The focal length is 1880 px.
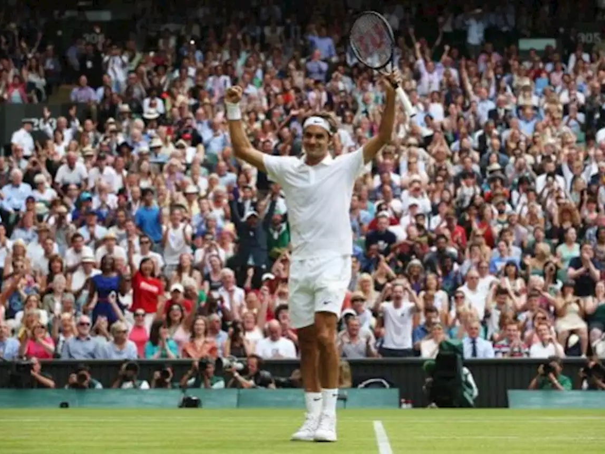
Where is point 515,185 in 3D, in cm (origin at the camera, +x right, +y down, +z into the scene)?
(314, -61, 2779)

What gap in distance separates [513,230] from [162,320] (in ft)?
17.6

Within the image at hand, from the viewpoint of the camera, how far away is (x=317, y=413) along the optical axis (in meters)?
12.3

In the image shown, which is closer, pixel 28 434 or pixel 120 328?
pixel 28 434

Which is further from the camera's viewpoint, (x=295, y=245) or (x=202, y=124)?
(x=202, y=124)

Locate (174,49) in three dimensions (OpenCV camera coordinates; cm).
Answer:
(-243, -338, 3577)

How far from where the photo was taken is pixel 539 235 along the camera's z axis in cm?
2542

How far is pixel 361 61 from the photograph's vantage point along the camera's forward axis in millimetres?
13806

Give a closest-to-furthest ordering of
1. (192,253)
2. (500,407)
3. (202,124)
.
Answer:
(500,407) → (192,253) → (202,124)

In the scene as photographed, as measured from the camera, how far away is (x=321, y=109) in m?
31.1

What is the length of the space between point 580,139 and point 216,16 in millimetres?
9837

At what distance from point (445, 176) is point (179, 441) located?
631 inches

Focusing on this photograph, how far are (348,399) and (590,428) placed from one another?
6442mm

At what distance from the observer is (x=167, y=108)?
3165 centimetres

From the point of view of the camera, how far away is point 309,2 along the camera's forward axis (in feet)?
124

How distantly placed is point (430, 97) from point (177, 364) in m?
10.7

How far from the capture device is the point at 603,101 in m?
31.2

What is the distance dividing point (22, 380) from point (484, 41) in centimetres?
1708

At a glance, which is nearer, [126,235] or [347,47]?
[126,235]

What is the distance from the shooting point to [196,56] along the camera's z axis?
3431cm

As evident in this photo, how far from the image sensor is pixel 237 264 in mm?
25528

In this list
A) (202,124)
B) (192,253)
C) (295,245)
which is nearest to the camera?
(295,245)

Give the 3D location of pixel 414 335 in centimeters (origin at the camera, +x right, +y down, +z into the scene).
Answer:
(136, 133, 2297)
